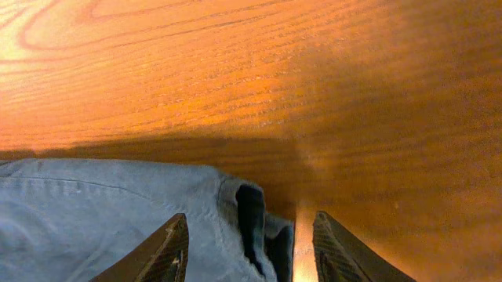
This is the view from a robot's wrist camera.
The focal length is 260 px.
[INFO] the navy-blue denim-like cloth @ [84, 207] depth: 18 centimetres
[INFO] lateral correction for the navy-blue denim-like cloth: Left
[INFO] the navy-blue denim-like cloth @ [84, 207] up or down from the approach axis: Down
